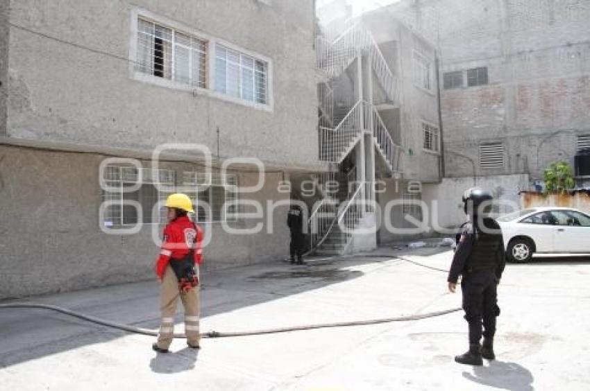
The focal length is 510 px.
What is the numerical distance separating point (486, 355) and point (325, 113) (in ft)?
39.4

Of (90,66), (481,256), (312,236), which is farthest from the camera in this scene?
(312,236)

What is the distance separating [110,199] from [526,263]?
958 centimetres

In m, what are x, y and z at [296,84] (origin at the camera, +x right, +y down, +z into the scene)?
(0.04, -2.79, 12.70)

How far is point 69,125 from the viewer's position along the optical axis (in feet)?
24.8

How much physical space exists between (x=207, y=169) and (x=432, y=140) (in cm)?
1354

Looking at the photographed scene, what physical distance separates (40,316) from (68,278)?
219cm

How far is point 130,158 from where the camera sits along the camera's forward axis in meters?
9.77

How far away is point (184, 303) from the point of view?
209 inches

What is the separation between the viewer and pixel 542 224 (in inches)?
484

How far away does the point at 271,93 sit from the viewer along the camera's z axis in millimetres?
11852

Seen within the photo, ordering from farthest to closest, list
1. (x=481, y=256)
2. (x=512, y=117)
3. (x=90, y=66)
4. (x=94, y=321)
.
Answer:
(x=512, y=117), (x=90, y=66), (x=94, y=321), (x=481, y=256)

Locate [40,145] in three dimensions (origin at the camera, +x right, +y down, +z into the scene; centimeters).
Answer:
(-395, -78, 788)

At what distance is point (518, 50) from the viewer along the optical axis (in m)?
21.8

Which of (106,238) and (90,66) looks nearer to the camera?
(90,66)

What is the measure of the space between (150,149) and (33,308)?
315 centimetres

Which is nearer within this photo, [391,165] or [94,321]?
[94,321]

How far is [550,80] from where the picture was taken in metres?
21.0

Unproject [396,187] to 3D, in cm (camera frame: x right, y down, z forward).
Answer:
(409, -32, 2042)

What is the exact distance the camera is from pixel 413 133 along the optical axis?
66.2 feet

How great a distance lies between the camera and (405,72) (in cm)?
1972

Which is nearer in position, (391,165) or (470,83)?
(391,165)

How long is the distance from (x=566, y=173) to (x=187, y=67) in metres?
14.7
